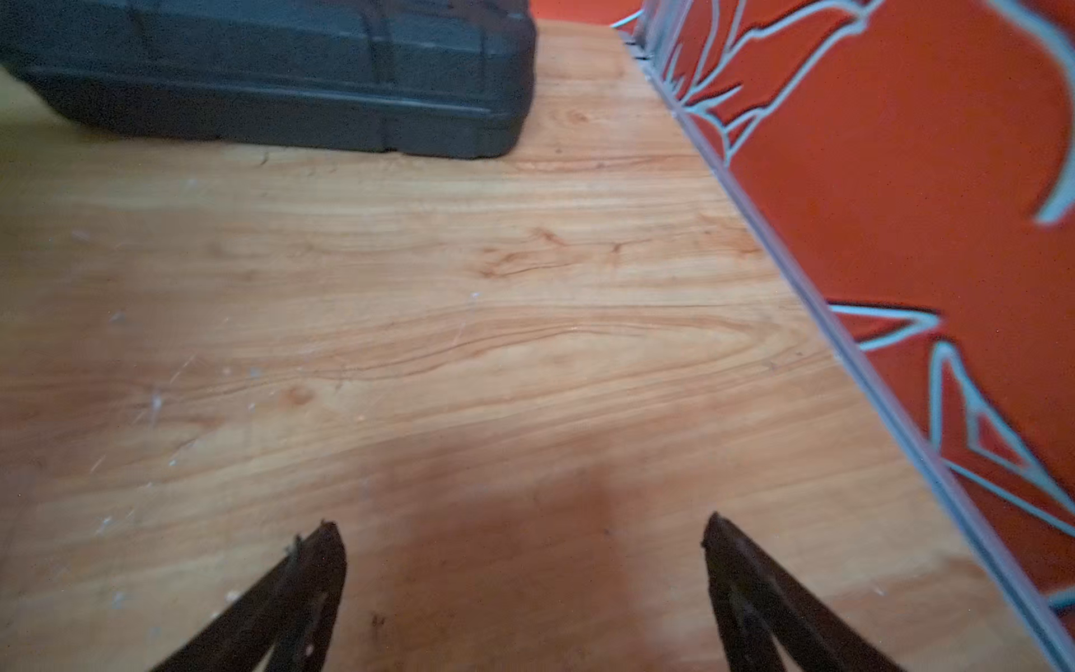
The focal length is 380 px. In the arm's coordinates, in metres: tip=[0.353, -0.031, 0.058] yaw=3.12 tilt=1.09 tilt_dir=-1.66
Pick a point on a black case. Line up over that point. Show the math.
Black case: at (280, 75)
Where the gripper would land: (504, 559)
Offset right in the picture ≈ -0.115 m
Offset up in the picture ≈ 0.179 m
Picture right, in the arm's axes = (cos(yaw), sin(yaw)) = (cos(3.12), sin(3.12)) = (-1.000, 0.022)
Picture up, in the arm's axes = (-sin(yaw), cos(yaw)) = (-0.022, -1.000)
Move = offset right × picture right + offset up × picture up = -0.115 × (-1.000, 0.022) + 0.179 × (-0.022, -1.000) = (0.111, -0.182) m
New position = tip + move = (0.353, -0.031) + (0.111, -0.182) = (0.464, -0.213) m
Distance to move = √(0.111² + (-0.182)²) = 0.213 m
Lined up to begin with (within 0.02 m)? 0.213 ≥ 0.02, so no
